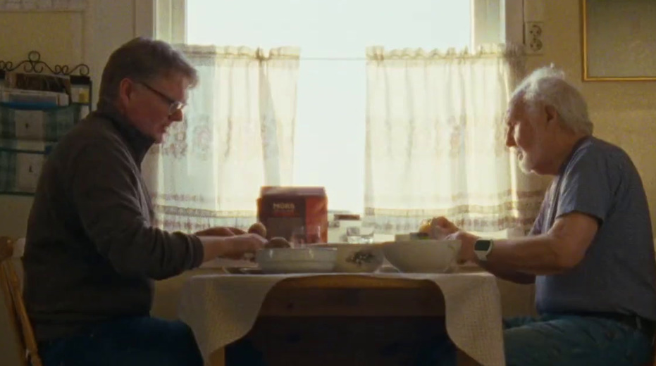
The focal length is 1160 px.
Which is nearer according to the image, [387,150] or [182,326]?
[182,326]

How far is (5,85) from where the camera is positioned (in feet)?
10.6

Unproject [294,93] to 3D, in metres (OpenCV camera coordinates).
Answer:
(-0.10, -0.25, 3.31)

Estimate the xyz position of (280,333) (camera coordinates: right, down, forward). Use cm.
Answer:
(-13, 41, 315)

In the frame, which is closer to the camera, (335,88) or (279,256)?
(279,256)

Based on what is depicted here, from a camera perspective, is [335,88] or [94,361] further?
[335,88]

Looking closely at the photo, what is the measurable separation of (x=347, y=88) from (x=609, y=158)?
97cm

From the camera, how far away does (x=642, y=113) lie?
3317 millimetres

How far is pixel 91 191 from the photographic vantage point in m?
2.48

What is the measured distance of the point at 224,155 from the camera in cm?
327

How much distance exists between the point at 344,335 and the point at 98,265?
88 cm

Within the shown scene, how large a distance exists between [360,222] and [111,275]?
0.92 m

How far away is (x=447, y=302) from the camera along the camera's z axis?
7.26 ft

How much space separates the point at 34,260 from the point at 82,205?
18cm

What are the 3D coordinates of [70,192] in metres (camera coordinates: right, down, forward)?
(-0.56, 0.02, 2.53)

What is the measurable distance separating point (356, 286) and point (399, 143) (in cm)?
109

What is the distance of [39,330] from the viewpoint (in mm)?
2518

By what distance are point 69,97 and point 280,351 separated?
92 centimetres

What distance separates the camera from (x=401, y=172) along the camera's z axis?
3291 mm

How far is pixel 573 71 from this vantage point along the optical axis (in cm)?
331

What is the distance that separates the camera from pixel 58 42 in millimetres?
3279
